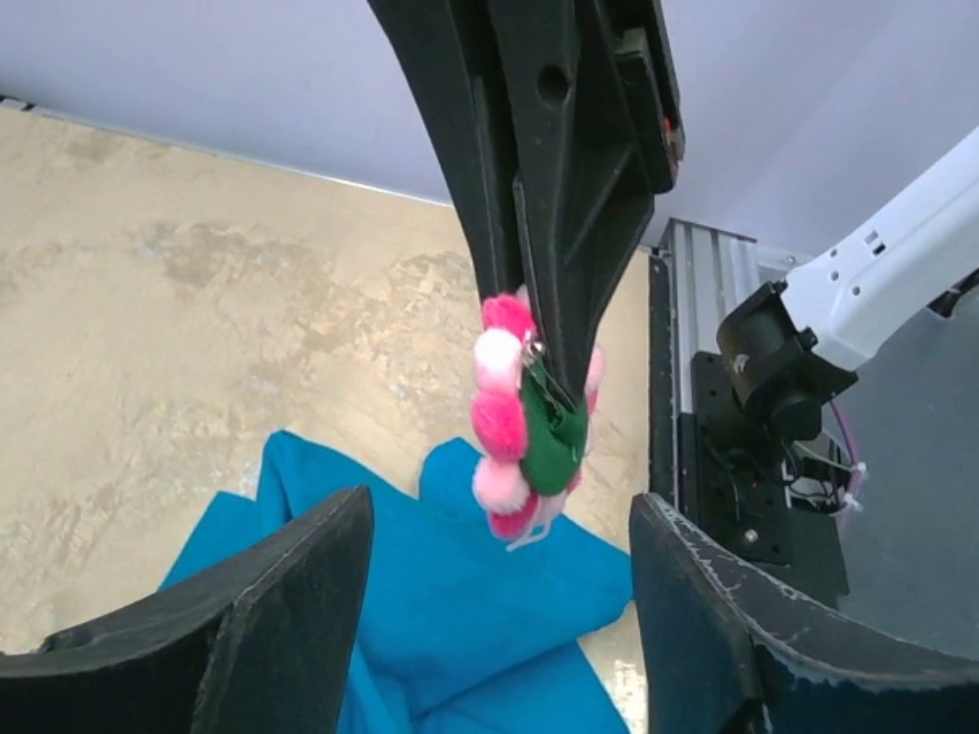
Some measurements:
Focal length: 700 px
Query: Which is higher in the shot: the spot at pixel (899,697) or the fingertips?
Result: The fingertips
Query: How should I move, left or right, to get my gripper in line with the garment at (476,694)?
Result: Left
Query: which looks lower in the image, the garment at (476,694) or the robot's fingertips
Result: The garment at (476,694)
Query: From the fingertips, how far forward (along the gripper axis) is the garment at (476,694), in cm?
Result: 6.1 cm
